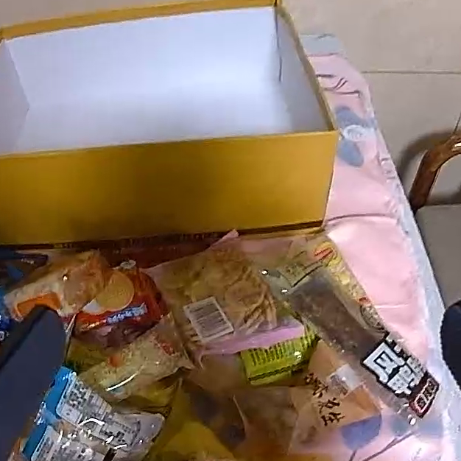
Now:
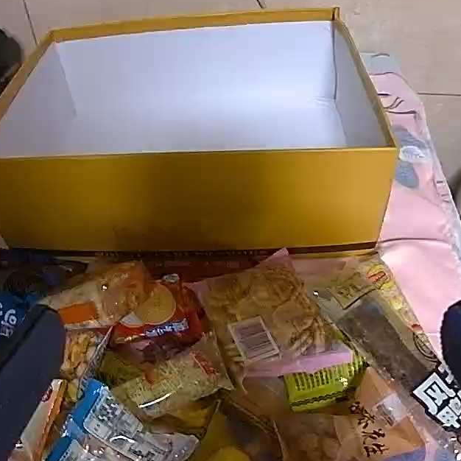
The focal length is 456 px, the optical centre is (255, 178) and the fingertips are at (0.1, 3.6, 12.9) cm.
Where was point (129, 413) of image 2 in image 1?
[97, 397]
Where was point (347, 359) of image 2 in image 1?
[299, 333]
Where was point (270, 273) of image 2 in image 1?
[221, 255]
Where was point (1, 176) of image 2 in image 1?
out of view
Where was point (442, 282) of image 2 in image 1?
[389, 256]
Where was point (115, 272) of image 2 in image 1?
[75, 263]
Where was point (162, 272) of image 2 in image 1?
[119, 260]
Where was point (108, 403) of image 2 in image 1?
[77, 389]
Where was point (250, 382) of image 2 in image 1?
[208, 360]
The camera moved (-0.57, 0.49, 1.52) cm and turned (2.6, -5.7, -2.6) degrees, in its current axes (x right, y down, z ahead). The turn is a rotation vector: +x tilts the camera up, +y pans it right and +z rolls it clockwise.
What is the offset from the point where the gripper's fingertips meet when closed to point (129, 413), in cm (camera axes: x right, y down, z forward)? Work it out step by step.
Same point in image 1: (97, 397)
Lens distortion: too large to triangulate
Depth ≈ 22.5 cm
Right of the camera ≈ -7.1 cm
Down from the camera ≈ 13.3 cm
Offset = (right, down, depth) - fingertips = (-7.1, 13.3, 22.5) - (0.1, 3.6, 12.9) = (-7.2, 9.7, 9.6) cm
Between the fingers? no
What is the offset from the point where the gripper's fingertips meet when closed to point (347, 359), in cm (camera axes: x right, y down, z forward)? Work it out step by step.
Same point in image 1: (299, 333)
Lens distortion: too large to triangulate
Depth ≈ 27.9 cm
Right of the camera ≈ 6.1 cm
Down from the camera ≈ 12.0 cm
Offset = (right, down, depth) - fingertips = (6.1, 12.0, 27.9) - (0.1, 3.6, 12.9) = (6.0, 8.4, 15.0) cm
Between the fingers? no
